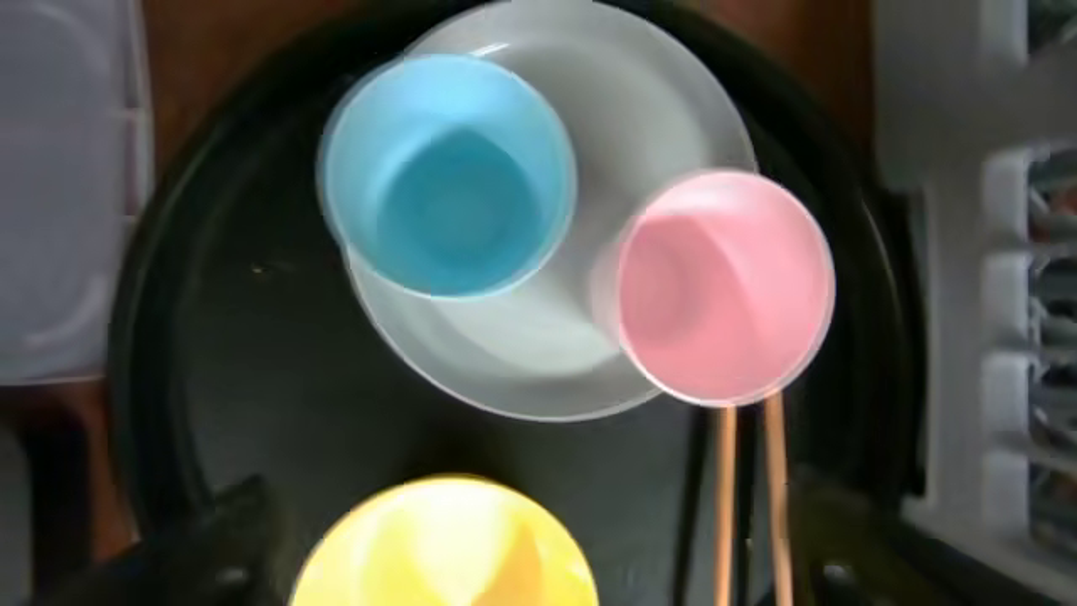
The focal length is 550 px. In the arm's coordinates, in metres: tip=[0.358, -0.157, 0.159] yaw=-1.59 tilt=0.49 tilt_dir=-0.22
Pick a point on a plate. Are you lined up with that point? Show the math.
Plate: at (504, 364)
Going straight down, the gripper lands at: (501, 386)
Offset right in the picture ≈ 0.001 m
Offset up in the picture ≈ 0.009 m
Picture right, in the arm's axes = (cos(yaw), sin(yaw)) = (cos(-1.59), sin(-1.59)) = (-0.019, -1.000)
Picture up, in the arm's axes = (-sin(yaw), cos(yaw)) = (1.000, -0.019)
Move = offset right × picture right + offset up × picture up = 0.001 × (-0.019, -1.000) + 0.009 × (1.000, -0.019) = (0.009, -0.001) m
New position = tip + move = (0.358, -0.157) + (0.009, -0.001) = (0.367, -0.158) m
Distance to move = √(0.009² + (-0.001)²) = 0.009 m
Lined up (within 0.02 m)? 0.009 < 0.02, so yes
